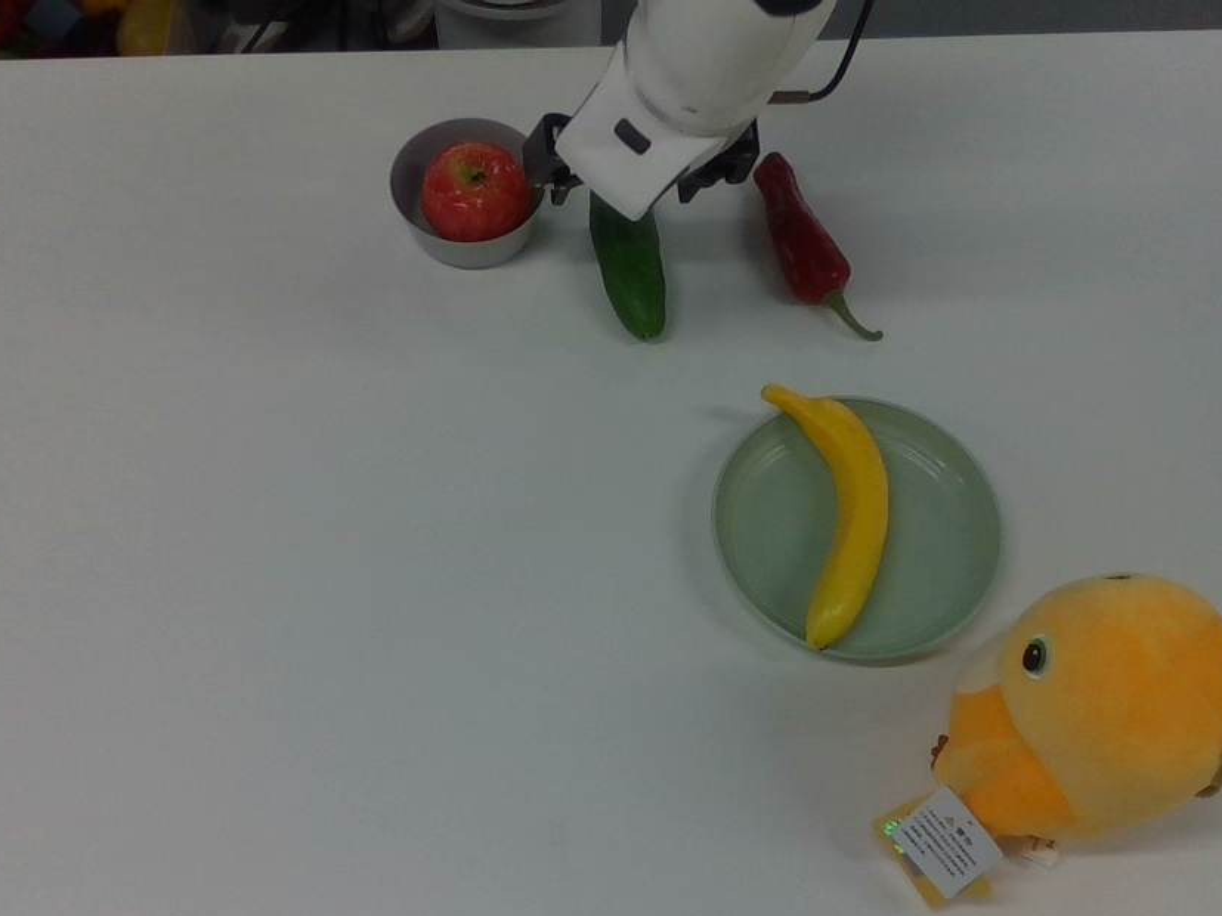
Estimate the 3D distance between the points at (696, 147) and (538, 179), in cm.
16.9
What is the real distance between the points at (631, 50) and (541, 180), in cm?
16.6
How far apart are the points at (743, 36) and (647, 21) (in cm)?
7.0
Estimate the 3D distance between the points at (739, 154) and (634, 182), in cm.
14.9
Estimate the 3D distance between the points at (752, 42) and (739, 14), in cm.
1.9
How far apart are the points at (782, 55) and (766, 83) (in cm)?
2.9
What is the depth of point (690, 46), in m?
0.650
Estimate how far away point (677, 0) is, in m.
0.636
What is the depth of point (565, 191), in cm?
90.0
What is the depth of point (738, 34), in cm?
62.5
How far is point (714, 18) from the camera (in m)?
0.623
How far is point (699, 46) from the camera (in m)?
0.646
